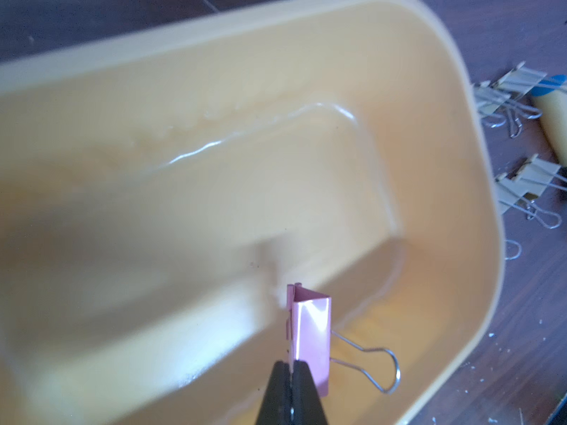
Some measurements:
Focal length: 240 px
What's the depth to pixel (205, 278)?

about 132mm

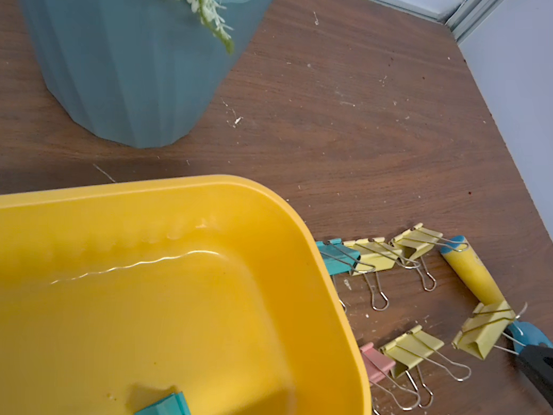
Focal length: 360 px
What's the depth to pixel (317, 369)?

about 213mm

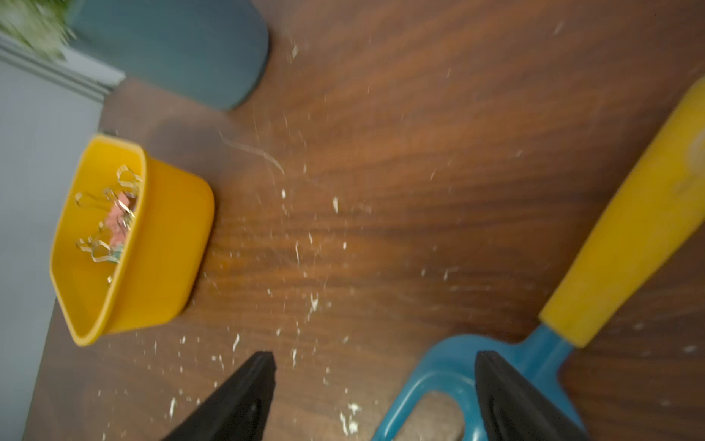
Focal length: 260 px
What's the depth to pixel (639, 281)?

about 87mm

